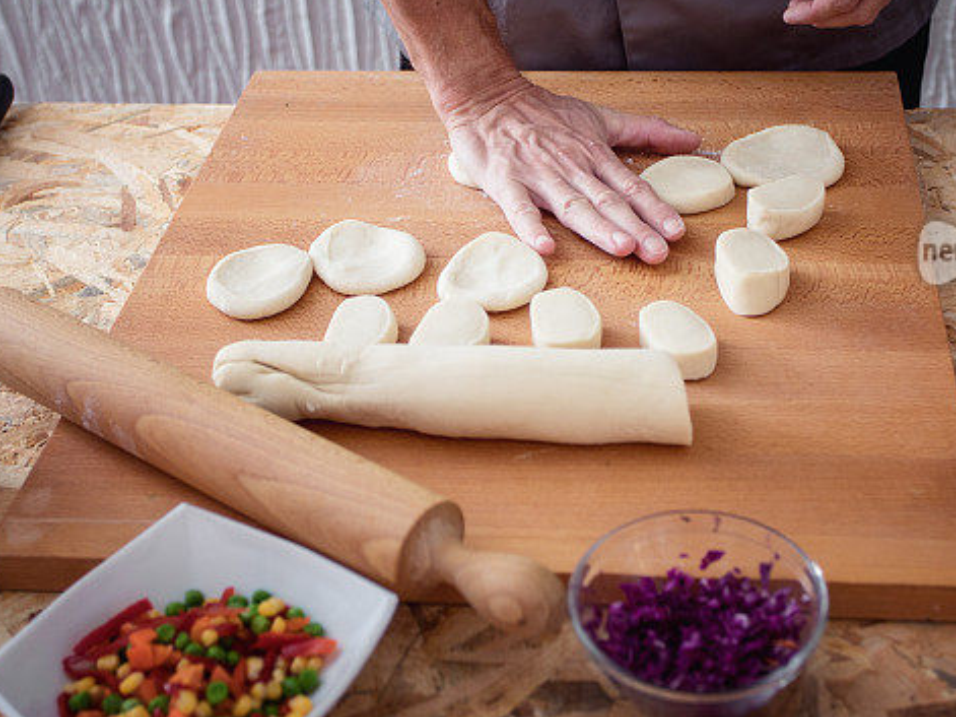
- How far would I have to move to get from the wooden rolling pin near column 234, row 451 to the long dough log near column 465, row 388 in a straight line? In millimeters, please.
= 141
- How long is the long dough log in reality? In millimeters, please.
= 282
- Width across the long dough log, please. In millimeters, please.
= 51
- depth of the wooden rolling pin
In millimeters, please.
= 917
